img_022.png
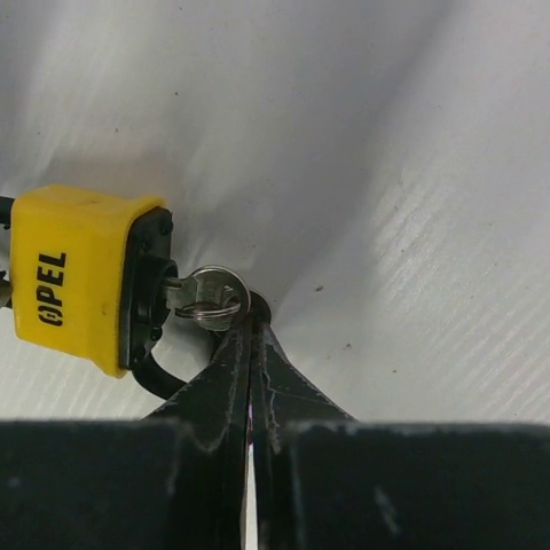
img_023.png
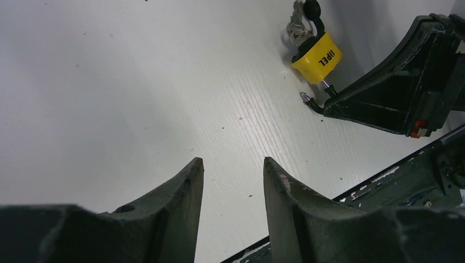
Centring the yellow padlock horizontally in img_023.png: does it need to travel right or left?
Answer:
Left
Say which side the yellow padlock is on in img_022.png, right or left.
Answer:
Left
